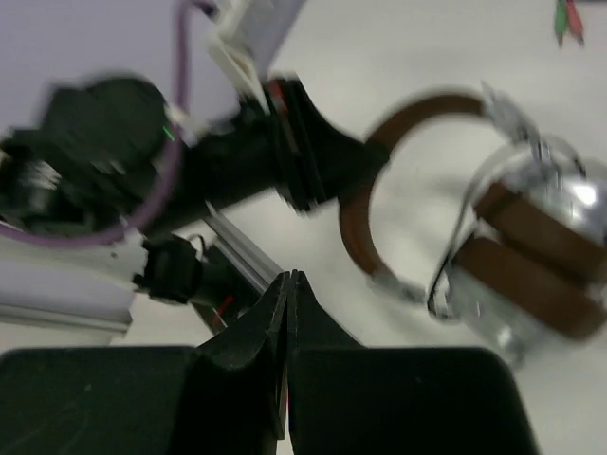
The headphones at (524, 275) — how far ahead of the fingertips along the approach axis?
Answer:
Roughly 0.016 m
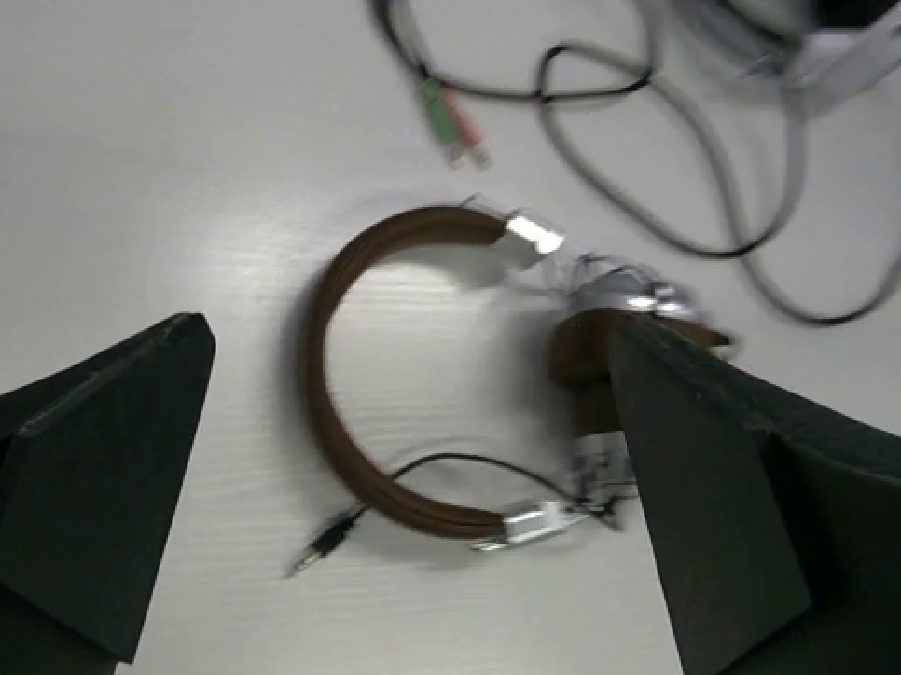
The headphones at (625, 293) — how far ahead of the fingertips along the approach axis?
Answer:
Roughly 0.115 m
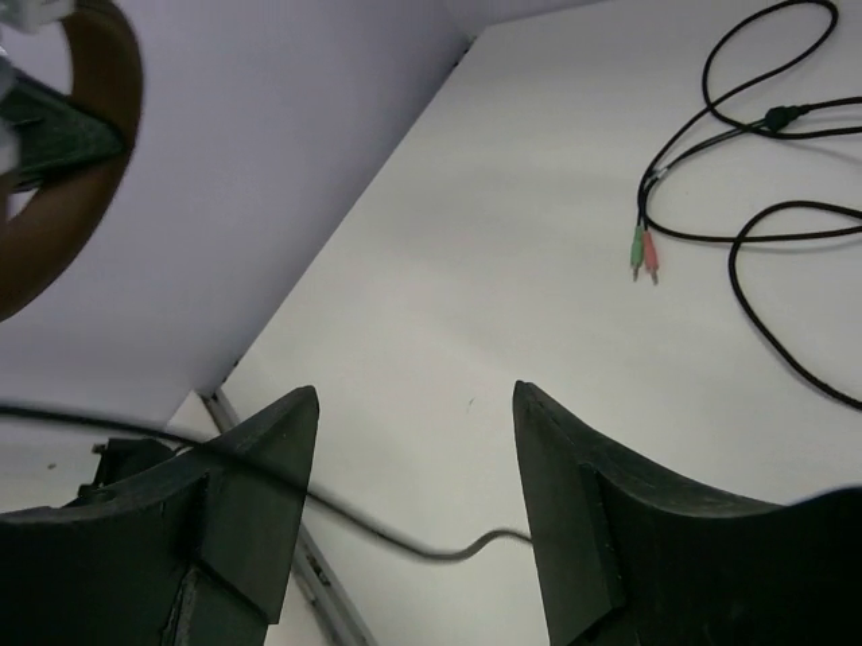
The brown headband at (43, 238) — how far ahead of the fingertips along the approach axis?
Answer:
Roughly 0.124 m
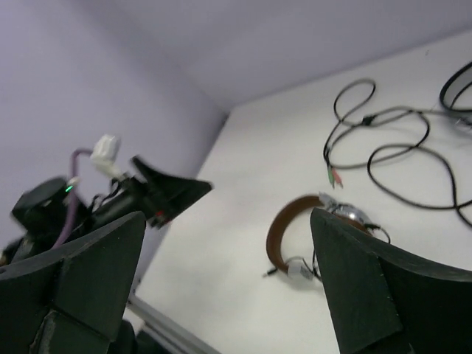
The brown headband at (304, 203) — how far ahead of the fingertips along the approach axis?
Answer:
Roughly 0.243 m
